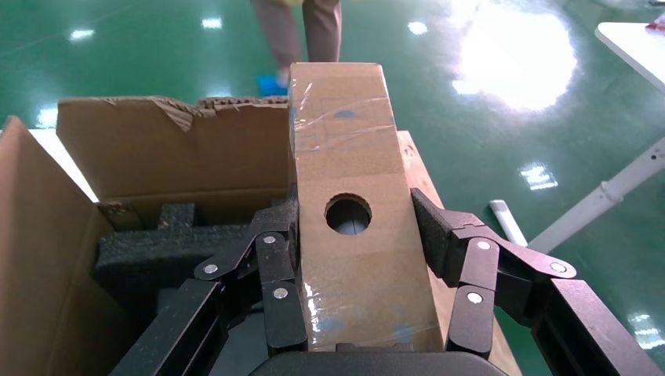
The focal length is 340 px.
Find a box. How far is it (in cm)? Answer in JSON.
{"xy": [368, 301], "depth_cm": 12.5}
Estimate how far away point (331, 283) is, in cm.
12.7
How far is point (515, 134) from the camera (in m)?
2.238
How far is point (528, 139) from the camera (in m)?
2.241
